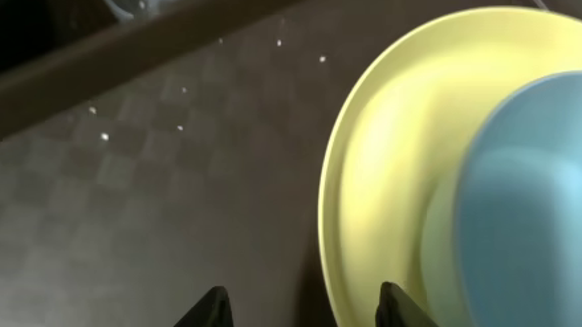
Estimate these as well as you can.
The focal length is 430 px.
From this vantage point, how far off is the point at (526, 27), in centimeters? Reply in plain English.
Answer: The range from the camera to the point at (526, 27) is 17.7 cm.
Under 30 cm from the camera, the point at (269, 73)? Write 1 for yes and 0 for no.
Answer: 1
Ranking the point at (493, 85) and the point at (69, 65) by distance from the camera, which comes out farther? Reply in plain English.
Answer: Of the point at (493, 85) and the point at (69, 65), the one with the larger depth is the point at (493, 85).
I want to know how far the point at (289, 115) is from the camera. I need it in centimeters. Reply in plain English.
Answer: Measured from the camera, the point at (289, 115) is 17.3 cm away.
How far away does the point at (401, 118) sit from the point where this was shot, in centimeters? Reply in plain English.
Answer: From the viewpoint of this photo, the point at (401, 118) is 16.8 cm away.
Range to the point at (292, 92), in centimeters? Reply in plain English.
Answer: The z-distance from the camera to the point at (292, 92) is 17.7 cm.
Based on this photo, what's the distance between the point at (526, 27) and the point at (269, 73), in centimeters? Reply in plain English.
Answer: The actual distance between the point at (526, 27) and the point at (269, 73) is close to 10.9 cm.
